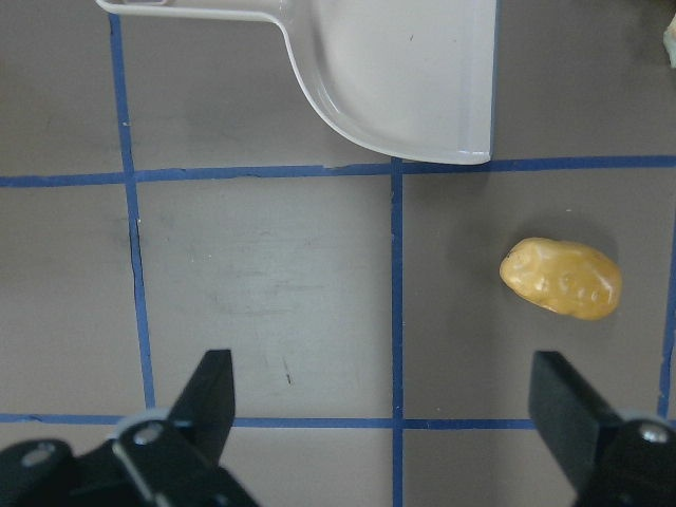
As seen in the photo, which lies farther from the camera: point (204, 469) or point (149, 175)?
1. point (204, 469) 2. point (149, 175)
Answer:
2
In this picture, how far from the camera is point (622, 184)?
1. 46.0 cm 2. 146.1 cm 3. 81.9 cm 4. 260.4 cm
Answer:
1
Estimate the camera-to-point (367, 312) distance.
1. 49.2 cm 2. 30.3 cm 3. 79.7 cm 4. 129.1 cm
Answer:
1
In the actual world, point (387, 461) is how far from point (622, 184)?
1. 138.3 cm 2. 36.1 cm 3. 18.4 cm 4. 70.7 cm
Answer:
2
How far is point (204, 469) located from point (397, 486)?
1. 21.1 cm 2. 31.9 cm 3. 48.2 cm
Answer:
3
